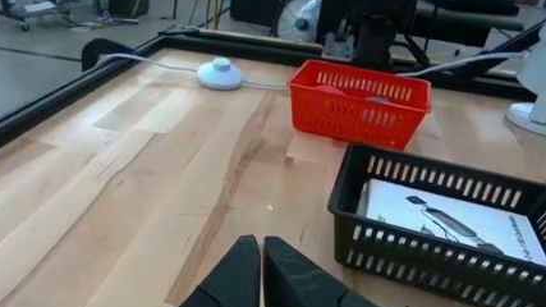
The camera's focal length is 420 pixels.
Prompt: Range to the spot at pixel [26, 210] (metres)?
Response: 0.334

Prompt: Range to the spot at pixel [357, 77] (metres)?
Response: 0.570

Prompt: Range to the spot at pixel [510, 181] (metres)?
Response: 0.363

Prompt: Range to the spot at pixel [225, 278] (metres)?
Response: 0.077

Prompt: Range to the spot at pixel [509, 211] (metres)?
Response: 0.364

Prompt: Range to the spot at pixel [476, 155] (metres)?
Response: 0.518

